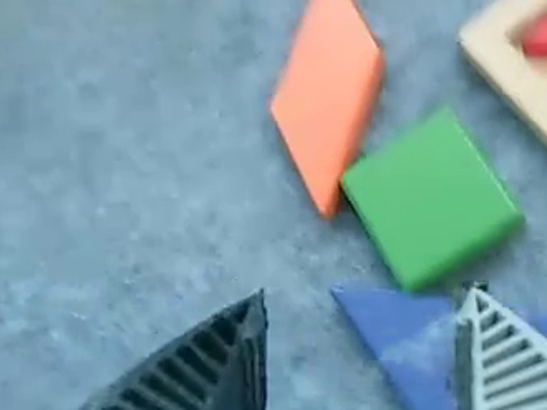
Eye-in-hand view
Taking depth into account, the spot at pixel column 436, row 405 and the spot at pixel column 541, row 236 are 5 centimetres apart.
Taking depth into account, the spot at pixel column 166, row 395 and the spot at pixel column 421, row 349 are 10 centimetres apart.
Taking depth into account, the spot at pixel column 209, row 108 and the spot at pixel column 101, row 155 are 4 centimetres apart.
